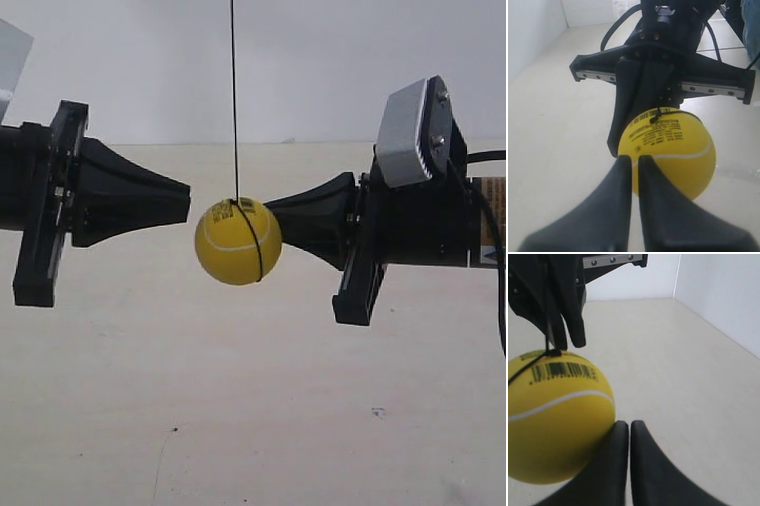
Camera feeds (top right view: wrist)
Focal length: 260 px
(1) which is deeper pixel (727, 139) or pixel (516, 52)
Solution: Pixel (516, 52).
(2) Pixel (717, 29) is further than pixel (647, 50) by how much, in millimetres?
Solution: Approx. 678mm.
(3) I'd like the distance from the camera to pixel (716, 116). (Unit: millimetres)
Solution: Approx. 512mm.
